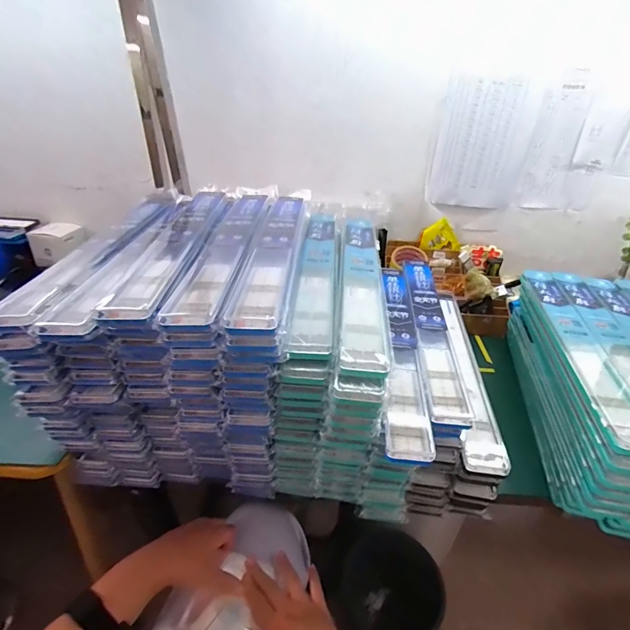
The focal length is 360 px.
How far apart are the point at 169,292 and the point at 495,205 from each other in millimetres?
805

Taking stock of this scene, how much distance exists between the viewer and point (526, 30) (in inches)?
27.48

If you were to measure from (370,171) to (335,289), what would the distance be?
0.47m

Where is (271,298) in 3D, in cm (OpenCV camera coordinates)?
(-5.1, -2.1, 44.3)

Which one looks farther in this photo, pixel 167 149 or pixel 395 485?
pixel 167 149

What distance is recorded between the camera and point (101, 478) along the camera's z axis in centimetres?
56.1

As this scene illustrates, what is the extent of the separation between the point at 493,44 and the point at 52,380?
0.96 meters

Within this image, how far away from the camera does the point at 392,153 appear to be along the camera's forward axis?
2.786ft

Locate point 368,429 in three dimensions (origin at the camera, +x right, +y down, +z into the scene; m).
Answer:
(0.063, 0.133, 0.424)

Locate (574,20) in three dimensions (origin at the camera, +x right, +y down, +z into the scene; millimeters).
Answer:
(509, -576, 681)

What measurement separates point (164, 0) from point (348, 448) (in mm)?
794

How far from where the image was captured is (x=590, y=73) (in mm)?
720

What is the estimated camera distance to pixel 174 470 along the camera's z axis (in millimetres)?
549

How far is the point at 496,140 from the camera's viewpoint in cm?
80.1

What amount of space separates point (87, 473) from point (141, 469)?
0.08 m

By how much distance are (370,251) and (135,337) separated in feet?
1.28

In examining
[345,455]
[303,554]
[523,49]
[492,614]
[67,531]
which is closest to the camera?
[345,455]

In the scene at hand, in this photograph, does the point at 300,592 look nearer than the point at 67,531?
Yes

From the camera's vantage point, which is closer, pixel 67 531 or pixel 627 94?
pixel 627 94

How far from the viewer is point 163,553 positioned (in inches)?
17.56

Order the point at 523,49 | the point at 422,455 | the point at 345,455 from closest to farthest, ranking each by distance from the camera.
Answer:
the point at 422,455, the point at 345,455, the point at 523,49

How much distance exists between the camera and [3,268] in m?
1.14

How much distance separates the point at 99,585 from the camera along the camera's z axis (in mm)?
408
